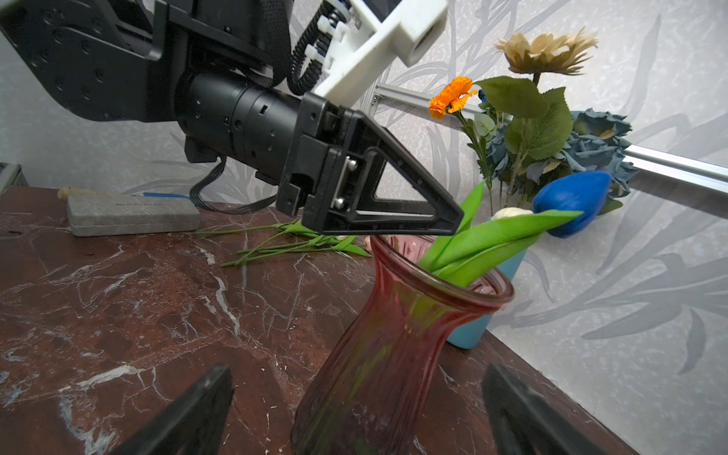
Relative to the camera, the spot at (575, 393) sits at a depth of 49 centimeters.
The extra depth of the spot at (86, 384) over the spot at (201, 146) is 3 centimeters.
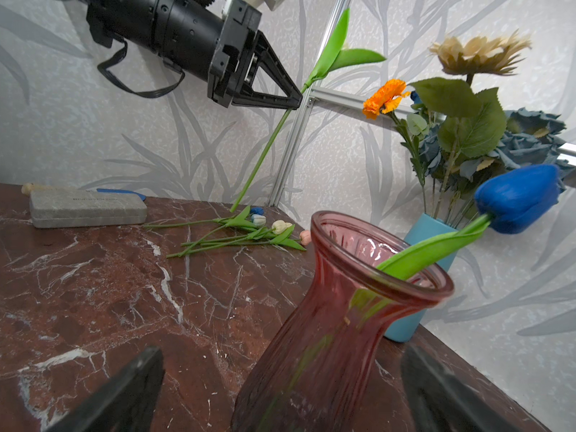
Relative to the camera, the spot at (248, 226) sits at a depth of 62 centimeters.
The extra depth of the spot at (378, 197) over the spot at (560, 318) is 24 centimeters.
